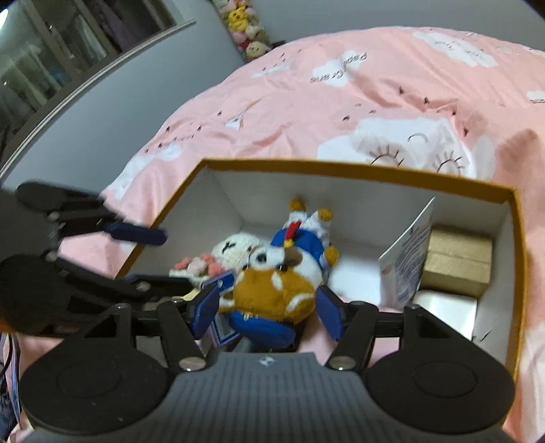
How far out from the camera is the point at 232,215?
1.065 feet

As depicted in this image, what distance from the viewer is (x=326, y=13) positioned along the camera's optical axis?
1298 millimetres

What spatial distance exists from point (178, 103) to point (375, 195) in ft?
5.479

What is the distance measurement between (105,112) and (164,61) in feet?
1.758

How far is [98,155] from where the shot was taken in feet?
3.783

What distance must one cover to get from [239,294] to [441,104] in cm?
40.8

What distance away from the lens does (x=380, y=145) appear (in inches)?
11.01

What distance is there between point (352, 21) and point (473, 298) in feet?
6.290

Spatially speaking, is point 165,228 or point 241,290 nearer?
point 241,290

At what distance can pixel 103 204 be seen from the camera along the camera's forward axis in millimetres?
185

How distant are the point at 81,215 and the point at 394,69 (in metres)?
0.565

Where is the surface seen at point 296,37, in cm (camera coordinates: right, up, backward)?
(22.3, 150.5, -158.5)

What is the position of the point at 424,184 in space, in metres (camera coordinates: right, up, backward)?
(0.113, 0.032, -0.157)

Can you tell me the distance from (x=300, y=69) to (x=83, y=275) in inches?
26.59

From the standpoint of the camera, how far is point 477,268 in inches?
5.67

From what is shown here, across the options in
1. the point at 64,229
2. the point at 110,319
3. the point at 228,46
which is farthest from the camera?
the point at 228,46

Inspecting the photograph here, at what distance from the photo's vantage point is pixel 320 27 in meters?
1.425

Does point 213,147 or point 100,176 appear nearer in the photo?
point 213,147

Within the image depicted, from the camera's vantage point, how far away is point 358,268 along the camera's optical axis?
0.248m

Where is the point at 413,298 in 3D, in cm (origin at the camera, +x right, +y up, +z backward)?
(12.6, -6.0, -19.1)

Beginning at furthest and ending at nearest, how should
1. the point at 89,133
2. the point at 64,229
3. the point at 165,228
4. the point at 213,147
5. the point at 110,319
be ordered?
the point at 89,133 → the point at 213,147 → the point at 165,228 → the point at 64,229 → the point at 110,319

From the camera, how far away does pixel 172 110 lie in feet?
4.790

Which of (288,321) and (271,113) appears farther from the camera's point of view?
(271,113)
